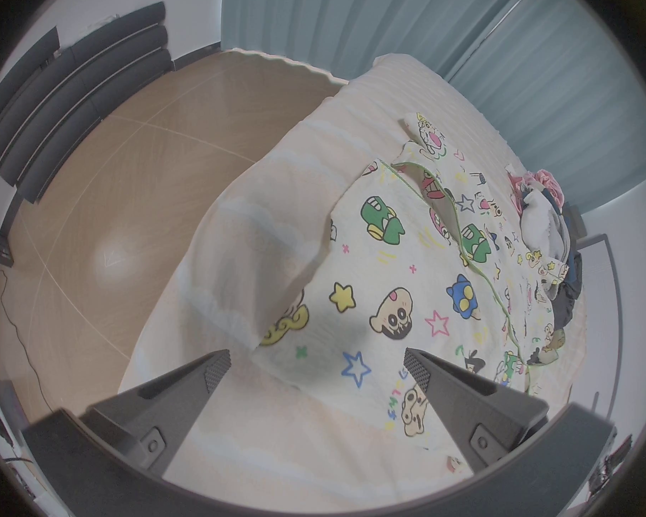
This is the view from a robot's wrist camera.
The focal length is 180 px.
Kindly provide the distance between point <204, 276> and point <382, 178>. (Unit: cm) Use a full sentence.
A straight line from point <204, 276> to point <382, 178> would be 19.3 centimetres long.
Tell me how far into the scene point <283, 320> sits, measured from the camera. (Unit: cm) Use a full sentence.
The estimated depth of point <283, 320> from the camera is 11.4 centimetres.
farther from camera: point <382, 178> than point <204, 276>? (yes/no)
Yes.
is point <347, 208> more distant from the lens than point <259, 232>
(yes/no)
Yes.
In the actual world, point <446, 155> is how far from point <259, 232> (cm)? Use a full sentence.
Measured in 3D, the distance from point <446, 155> to point <259, 232> is 27.8 centimetres.
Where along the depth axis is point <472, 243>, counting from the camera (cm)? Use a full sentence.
In camera coordinates, point <472, 243> has a depth of 19.1 centimetres.
